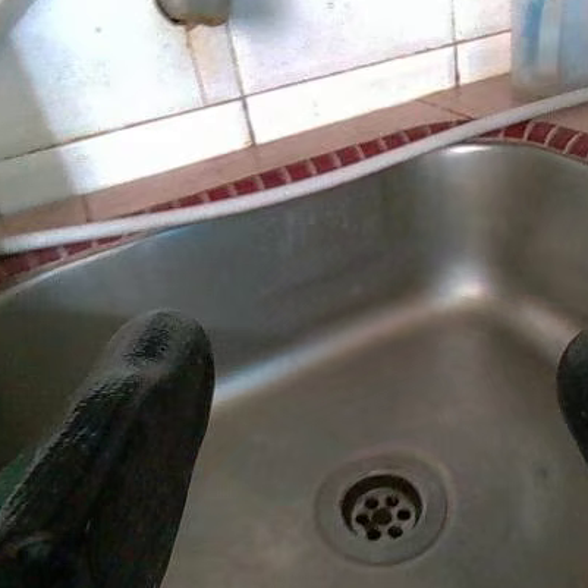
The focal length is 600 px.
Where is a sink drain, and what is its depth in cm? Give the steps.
Location: (381, 502)
Edge pixels: (320, 525), (444, 495)
Apparent size = √((444 − 320)² + (525 − 495)²) = 128 px
True size ≈ 7.6 cm
Depth = focal length × true size / apparent size = 600 × 7.6 / 128 = 35.6 cm
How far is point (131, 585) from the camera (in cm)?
6.9
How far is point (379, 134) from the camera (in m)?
0.435
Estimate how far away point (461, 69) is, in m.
0.499
